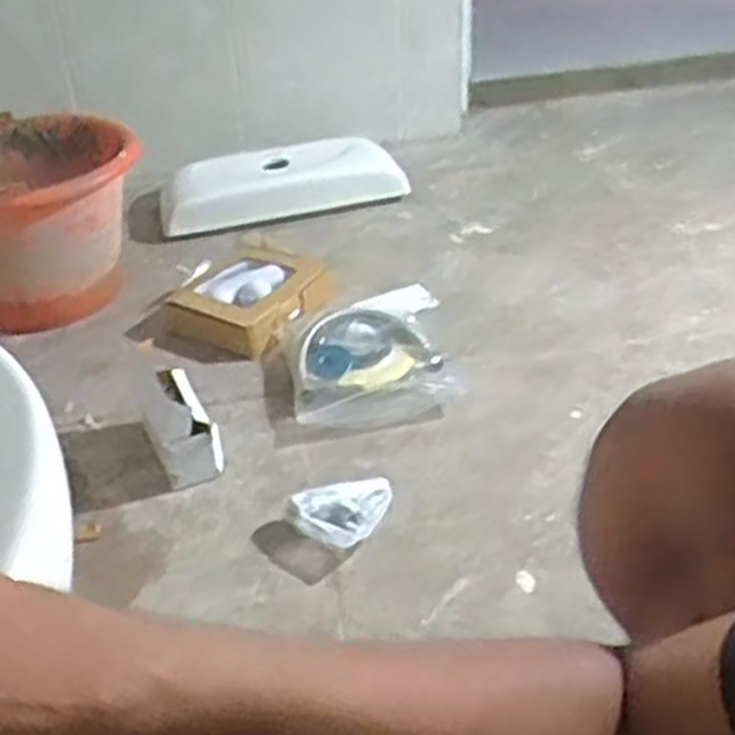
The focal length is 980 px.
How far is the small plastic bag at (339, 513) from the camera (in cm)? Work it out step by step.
Endpoints: (285, 516), (392, 499)
True size ≈ 9.2 cm
Size in the image = √((392 − 285)² + (516 − 499)²) = 108 px
Depth = focal length × true size / size in the image = 980 × 9.2 / 108 = 83.5 cm
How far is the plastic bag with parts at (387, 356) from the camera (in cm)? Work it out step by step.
Endpoints: (294, 402), (445, 357)
True size ≈ 16.8 cm
Size in the image = √((445 − 294)² + (402 − 357)²) = 158 px
Depth = focal length × true size / size in the image = 980 × 16.8 / 158 = 104.2 cm
